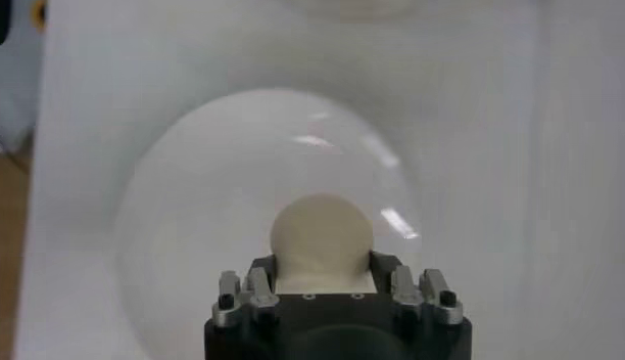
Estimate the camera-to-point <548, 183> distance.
Approximately 46.5 cm
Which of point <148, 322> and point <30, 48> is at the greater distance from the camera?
Point <30, 48>
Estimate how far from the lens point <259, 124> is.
Approximately 33.1 cm
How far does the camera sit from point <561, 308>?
Approximately 46.4 cm
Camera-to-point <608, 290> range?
Approximately 46.8 cm
